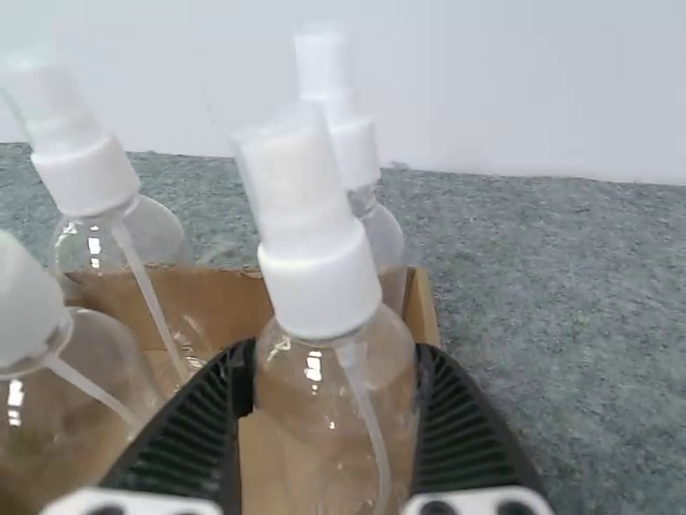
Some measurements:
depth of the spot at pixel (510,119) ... 13.8 inches
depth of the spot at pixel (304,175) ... 3.3 inches
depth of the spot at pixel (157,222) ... 6.3 inches
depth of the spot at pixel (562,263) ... 11.8 inches
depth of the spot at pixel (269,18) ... 12.8 inches
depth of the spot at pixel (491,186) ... 14.7 inches
